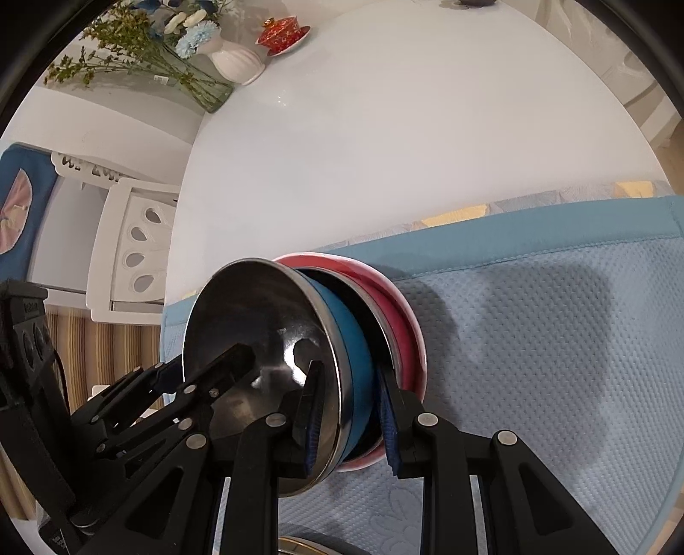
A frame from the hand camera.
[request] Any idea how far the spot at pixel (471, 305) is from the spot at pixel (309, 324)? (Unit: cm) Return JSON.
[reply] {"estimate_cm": 9.9}
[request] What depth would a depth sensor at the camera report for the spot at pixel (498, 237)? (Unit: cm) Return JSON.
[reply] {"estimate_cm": 14.0}
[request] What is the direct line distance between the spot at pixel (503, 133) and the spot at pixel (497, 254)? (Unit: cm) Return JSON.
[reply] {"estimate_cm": 11.0}
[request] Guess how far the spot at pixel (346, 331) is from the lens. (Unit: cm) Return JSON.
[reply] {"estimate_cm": 10.8}
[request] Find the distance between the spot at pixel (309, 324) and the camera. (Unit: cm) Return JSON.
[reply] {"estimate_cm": 16.2}
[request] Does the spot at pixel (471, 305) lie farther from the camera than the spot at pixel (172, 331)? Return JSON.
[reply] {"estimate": false}
